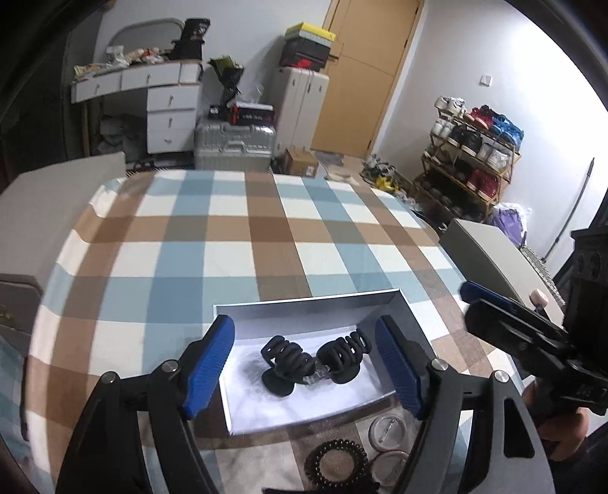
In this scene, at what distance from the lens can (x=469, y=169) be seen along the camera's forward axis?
3.974 ft

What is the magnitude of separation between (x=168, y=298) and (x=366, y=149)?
253.0cm

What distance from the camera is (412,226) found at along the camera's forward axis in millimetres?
488

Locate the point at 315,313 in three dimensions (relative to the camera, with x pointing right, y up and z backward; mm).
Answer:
(10, -49, -210)

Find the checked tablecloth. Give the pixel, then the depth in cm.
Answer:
[266, 228], 35.2 cm

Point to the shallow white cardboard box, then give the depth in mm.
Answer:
(304,304), 194 mm

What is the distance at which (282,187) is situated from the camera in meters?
0.458

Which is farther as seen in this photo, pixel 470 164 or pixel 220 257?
pixel 470 164

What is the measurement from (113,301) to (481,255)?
2.154ft

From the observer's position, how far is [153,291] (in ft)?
0.730

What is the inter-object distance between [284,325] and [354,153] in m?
2.448

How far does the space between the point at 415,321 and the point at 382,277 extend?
0.441ft

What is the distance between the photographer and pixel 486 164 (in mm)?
1000

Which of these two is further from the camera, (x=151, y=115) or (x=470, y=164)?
(x=470, y=164)

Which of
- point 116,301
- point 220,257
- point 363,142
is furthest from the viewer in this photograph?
point 363,142

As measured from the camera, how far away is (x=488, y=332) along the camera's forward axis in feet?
0.300

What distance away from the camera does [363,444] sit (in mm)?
161

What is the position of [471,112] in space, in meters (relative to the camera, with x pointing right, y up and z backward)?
(1.131, 1.001, -1.046)

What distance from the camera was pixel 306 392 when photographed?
192 millimetres
